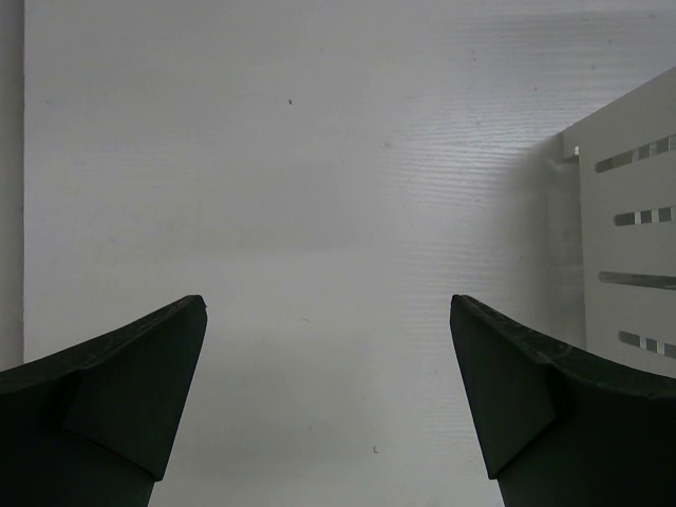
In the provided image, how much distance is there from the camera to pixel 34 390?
7.0 cm

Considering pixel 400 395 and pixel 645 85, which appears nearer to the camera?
pixel 645 85

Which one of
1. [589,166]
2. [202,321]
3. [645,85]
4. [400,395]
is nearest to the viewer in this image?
[202,321]

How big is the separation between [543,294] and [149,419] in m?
0.244

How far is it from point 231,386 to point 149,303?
7.8 centimetres

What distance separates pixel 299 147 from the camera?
273mm

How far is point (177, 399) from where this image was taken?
0.127m

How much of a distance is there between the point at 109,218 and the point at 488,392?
26.4 centimetres

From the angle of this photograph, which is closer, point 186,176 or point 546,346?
point 546,346

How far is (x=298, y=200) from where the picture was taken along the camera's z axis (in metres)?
0.273

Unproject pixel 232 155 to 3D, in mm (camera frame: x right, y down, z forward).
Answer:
(-72, -69, 274)

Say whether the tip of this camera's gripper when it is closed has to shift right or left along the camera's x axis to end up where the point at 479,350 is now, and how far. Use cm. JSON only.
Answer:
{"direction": "right", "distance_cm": 4.6}

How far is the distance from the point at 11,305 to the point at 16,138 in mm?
115

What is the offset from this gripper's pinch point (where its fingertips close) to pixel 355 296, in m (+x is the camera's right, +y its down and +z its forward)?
(0.015, 0.008, 0.123)

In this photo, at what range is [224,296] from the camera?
27.5cm

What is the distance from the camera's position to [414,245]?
0.271 metres

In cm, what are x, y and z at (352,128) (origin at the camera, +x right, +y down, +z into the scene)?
(0.7, -8.6, 27.2)

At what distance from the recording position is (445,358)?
271mm

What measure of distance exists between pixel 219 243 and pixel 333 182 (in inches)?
3.38

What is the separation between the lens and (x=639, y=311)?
0.656ft

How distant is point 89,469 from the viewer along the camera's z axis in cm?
8.3

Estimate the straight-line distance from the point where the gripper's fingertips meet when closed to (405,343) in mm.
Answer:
137

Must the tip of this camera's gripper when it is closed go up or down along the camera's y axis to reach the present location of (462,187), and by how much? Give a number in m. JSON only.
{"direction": "up", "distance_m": 0.063}

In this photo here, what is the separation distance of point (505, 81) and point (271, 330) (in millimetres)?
224

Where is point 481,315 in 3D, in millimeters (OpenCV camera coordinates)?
(40, 16, 119)

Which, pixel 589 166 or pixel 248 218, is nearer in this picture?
pixel 589 166

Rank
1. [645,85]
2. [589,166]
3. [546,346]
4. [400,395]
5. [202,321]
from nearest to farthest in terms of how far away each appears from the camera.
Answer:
[546,346], [202,321], [645,85], [589,166], [400,395]
